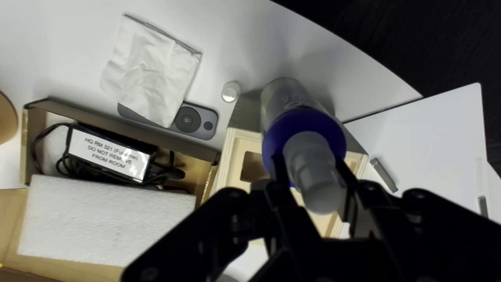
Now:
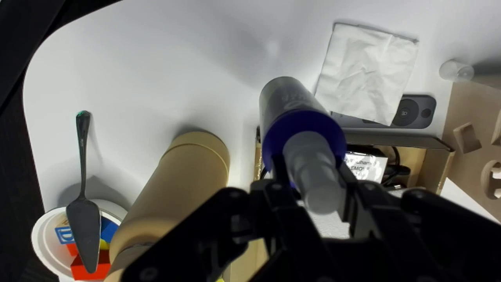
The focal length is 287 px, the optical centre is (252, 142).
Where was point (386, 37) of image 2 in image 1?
[169, 42]
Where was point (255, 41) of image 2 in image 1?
[45, 9]
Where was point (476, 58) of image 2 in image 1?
[255, 85]
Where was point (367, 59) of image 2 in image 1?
[148, 57]
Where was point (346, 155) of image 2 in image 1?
[109, 142]
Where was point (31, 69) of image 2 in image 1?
out of view
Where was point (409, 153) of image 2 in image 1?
[194, 162]
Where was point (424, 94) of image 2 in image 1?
[209, 108]
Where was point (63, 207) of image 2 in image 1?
out of view
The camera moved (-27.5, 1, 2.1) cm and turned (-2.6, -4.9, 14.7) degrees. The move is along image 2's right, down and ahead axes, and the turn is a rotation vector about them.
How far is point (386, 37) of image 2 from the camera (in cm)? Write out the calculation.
Match in image 1: (169, 42)
Lens distortion: small
Corrected for the turn = (169, 42) rotated by (2.6, 4.9, -14.7) degrees = (170, 51)
Disparity in x = 170 - 386 = -216 px
Pixels from centre = 170 - 252 = -82 px
Depth = (focal length · move right - pixels from centre · move ahead) / disparity = (287 · (-27.5) - (-82) · 2.1) / (-216) = (-7892.5 - (-172.2)) / (-216) = -7720.3 / (-216) = 35.7 cm
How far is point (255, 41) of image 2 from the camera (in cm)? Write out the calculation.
Match in image 1: (45, 9)
Lens distortion: small
Corrected for the turn = (45, 9) rotated by (2.6, 4.9, -14.7) degrees = (50, 53)
Disparity in x = 50 - 255 = -205 px
Pixels from centre = 50 - 252 = -202 px
Depth = (focal length · move right - pixels from centre · move ahead) / disparity = (287 · (-27.5) - (-202) · 2.1) / (-205) = (-7892.5 - (-424.2)) / (-205) = -7468.3 / (-205) = 36.4 cm
